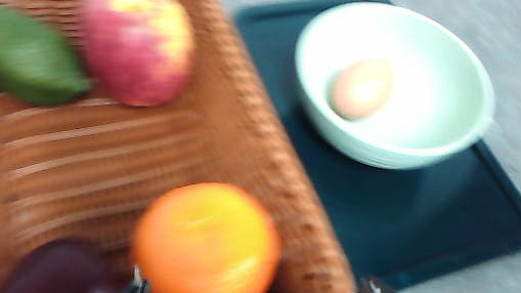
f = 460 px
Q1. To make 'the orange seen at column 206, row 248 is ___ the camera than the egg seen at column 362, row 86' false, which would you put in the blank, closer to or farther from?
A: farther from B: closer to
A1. A

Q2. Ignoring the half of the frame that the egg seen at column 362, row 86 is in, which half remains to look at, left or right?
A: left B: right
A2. A

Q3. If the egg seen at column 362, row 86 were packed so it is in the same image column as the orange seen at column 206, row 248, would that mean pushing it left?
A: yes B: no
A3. A

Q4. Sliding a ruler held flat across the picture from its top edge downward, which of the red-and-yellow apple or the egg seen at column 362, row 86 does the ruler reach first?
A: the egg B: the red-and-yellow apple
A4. B

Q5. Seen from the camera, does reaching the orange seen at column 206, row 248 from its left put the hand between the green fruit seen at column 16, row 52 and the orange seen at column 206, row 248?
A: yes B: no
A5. A

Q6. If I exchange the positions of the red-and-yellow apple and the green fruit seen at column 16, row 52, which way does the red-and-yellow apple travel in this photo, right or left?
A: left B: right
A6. A

